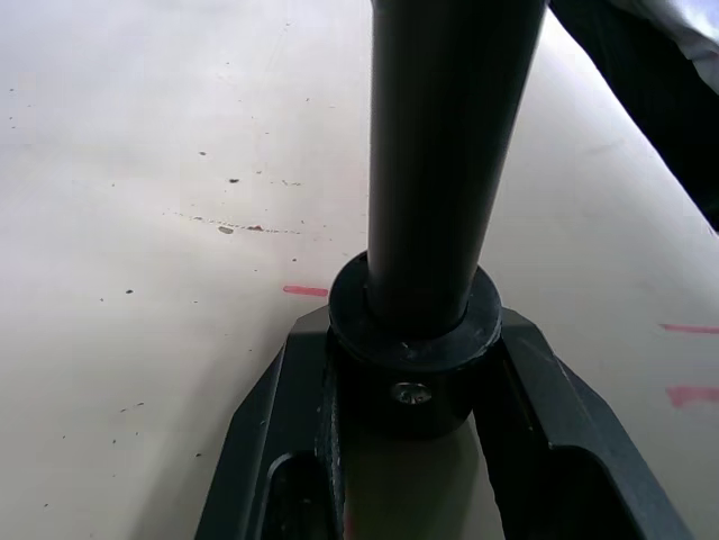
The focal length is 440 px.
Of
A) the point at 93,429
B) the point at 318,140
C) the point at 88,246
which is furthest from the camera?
the point at 318,140

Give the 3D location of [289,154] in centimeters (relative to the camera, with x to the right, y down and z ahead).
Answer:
(-2.2, -3.7, 15.0)

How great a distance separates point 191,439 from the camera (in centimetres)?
8.7

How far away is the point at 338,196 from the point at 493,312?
0.078 metres

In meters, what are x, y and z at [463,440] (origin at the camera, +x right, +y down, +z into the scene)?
(0.021, 0.034, 0.087)

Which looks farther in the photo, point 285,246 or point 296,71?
point 296,71

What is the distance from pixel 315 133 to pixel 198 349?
0.305ft

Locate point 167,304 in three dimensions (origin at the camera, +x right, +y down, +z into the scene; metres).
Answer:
(-0.045, 0.009, 0.106)

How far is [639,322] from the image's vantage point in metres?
0.112

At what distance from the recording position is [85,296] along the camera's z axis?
0.106 metres

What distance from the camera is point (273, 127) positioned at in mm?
161

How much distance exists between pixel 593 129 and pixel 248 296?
0.159m

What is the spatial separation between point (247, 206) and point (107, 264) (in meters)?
0.040

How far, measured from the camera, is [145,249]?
0.118 meters

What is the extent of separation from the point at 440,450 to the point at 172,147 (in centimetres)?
12.4

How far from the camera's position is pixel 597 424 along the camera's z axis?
0.197 ft

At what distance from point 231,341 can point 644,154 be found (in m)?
0.173

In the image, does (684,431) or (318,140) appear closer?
(684,431)

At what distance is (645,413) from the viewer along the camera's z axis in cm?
9.4

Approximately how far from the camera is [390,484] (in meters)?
0.081

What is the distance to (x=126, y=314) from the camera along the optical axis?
0.340 feet

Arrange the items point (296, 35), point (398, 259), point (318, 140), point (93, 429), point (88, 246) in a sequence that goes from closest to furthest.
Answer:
point (398, 259), point (93, 429), point (88, 246), point (318, 140), point (296, 35)

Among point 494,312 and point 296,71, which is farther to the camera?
point 296,71
